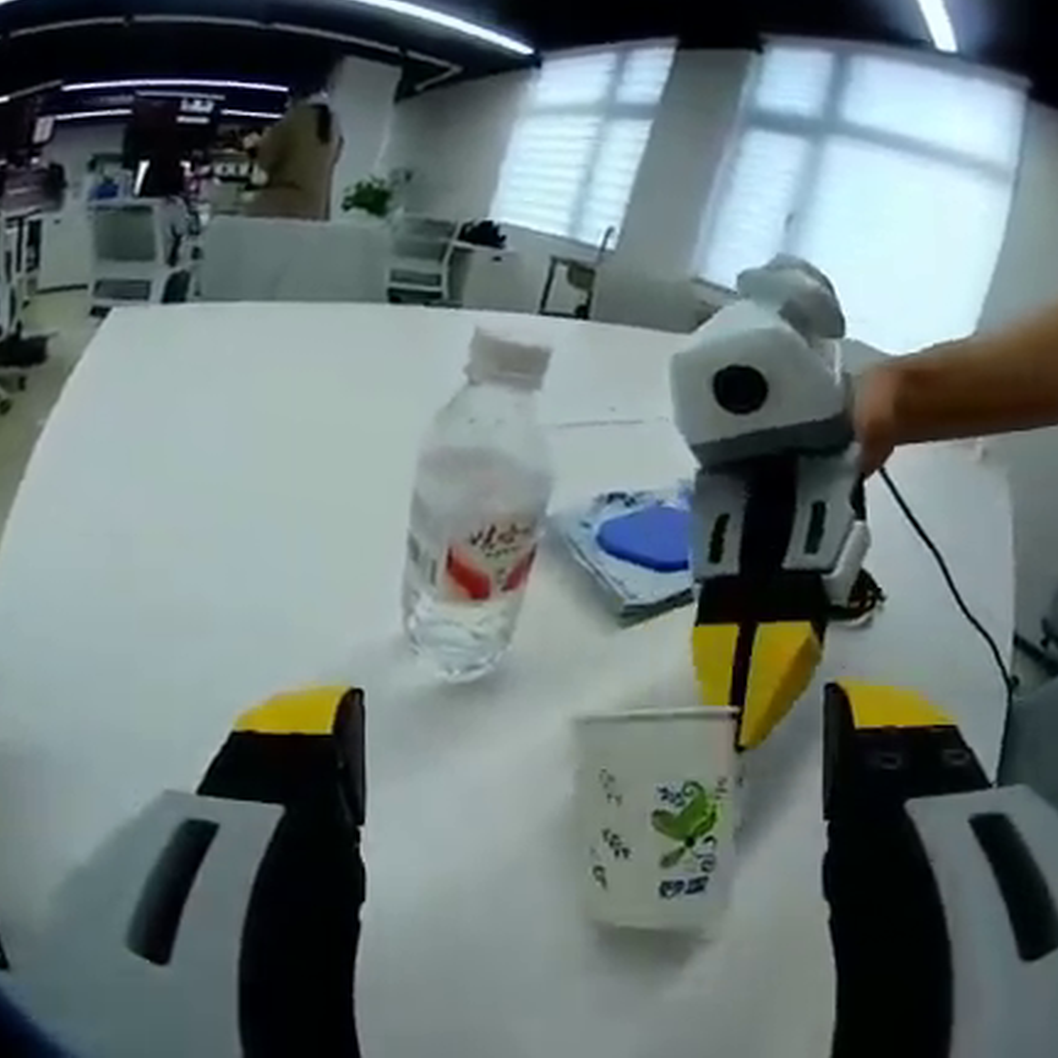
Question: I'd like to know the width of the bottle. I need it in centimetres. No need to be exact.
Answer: The estimated width of the bottle is 6 centimetres.

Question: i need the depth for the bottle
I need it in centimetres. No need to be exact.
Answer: The bottle is at a depth of 20 centimetres.

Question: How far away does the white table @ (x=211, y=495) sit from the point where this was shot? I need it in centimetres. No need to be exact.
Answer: Measured from the camera, the white table is 31 centimetres away.

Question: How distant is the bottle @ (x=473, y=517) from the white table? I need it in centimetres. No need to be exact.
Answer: Between the white table and the bottle, the distance is 26 centimetres.

